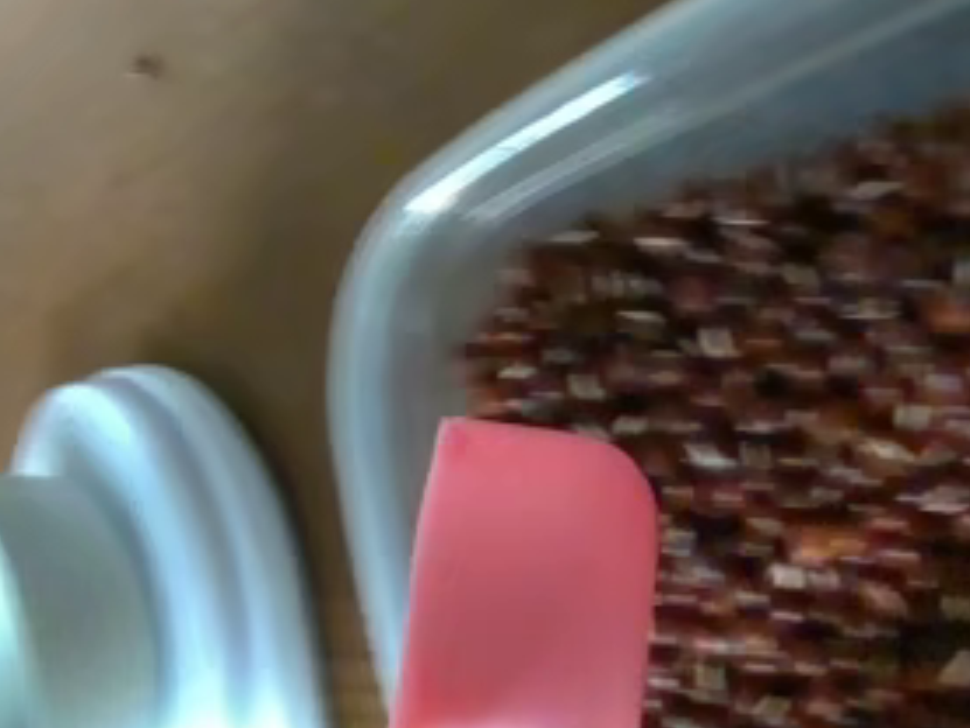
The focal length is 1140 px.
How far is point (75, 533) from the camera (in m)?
0.33
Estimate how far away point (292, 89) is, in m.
0.32
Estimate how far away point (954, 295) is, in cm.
14.5
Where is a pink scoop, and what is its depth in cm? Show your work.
Position in the image: (537, 519)
Endpoints: (404, 634), (643, 671)
Size in pixels = √((643 − 404)² + (671 − 634)²) = 242 px
Actual size ≈ 2.5 cm
Distance = focal length × actual size / size in pixels = 1140 × 2.5 / 242 = 11.8 cm
